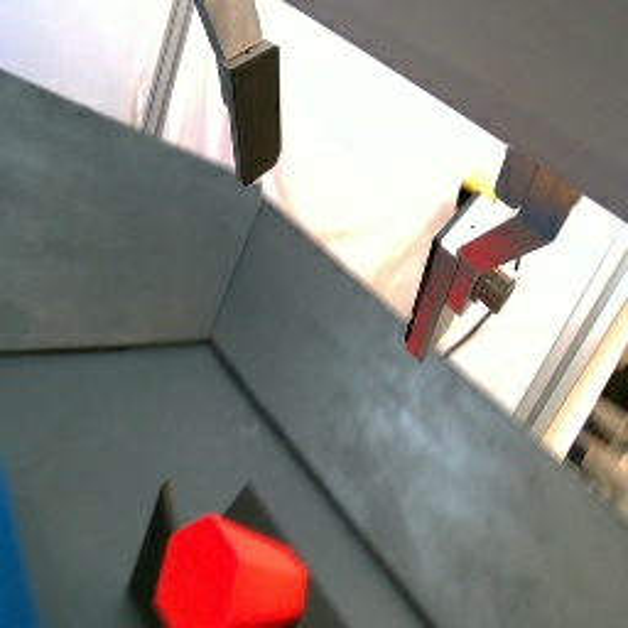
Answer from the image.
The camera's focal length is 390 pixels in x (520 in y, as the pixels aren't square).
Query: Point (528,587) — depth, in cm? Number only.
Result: 37.7
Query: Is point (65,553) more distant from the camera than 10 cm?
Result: Yes.
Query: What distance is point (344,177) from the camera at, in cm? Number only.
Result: 70.1
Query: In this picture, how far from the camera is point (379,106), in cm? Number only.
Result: 67.0
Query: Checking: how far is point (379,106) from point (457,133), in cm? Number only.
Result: 15.1
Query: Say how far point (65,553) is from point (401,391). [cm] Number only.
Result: 36.4
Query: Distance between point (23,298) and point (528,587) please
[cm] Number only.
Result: 53.6
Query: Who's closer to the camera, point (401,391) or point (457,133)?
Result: point (401,391)
